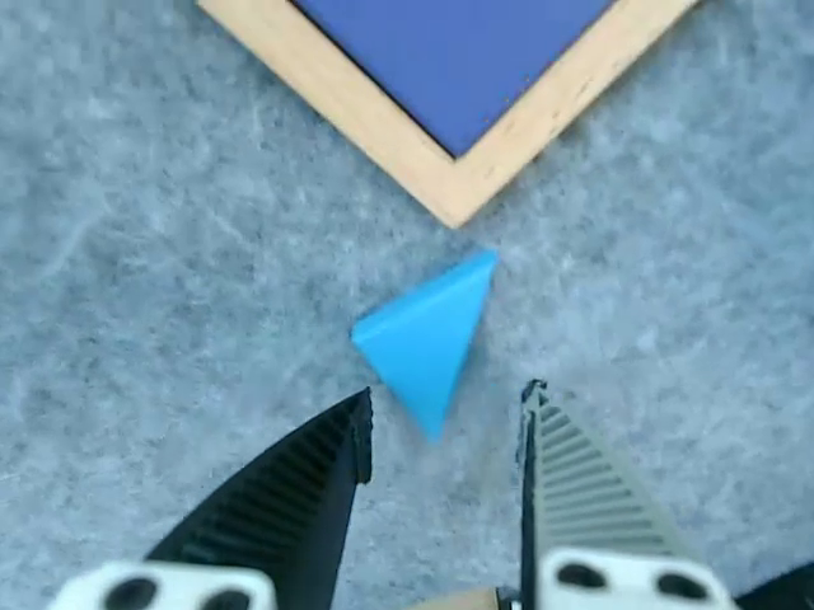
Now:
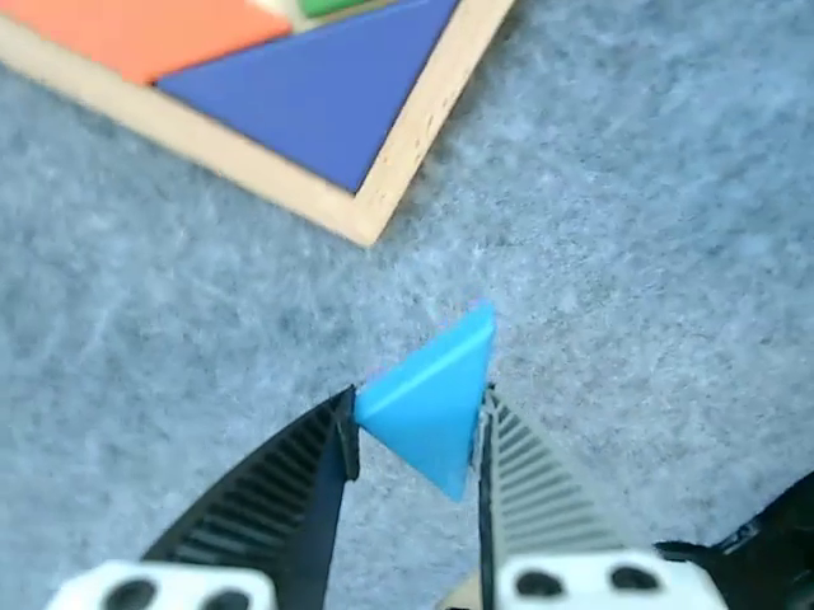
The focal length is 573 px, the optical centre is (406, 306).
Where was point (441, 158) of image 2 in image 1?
[566, 139]
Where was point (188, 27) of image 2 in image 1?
out of view
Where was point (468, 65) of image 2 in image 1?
[656, 29]
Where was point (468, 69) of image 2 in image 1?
[653, 34]
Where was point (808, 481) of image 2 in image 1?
[808, 568]
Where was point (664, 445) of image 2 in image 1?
[687, 511]
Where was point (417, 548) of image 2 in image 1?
[382, 565]
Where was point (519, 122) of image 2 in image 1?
[670, 120]
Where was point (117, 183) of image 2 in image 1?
[137, 61]
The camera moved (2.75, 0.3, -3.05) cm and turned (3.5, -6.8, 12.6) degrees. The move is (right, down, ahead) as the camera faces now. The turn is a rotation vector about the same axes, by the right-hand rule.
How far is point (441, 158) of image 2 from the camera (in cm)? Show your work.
Match in image 1: (566, 139)
Lens distortion: small
With the camera's turn undone = (566, 139) rotated by (-3.5, 6.8, -12.6) degrees = (600, 132)
Shift in x = 600 − 441 = 159 px
Pixels from centre = 600 − 406 = 194 px
Depth = (focal length × move right − pixels from centre × move ahead) ÷ shift = (573 × 2.75 − 194 × (-3.05)) ÷ 159 = (1575.75 − (-591.7)) ÷ 159 = 2167.45 ÷ 159 = 13.6 cm
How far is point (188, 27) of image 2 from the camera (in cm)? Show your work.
Match in image 1: out of view, so can't triangulate
Estimated depth ≈ 11.5 cm
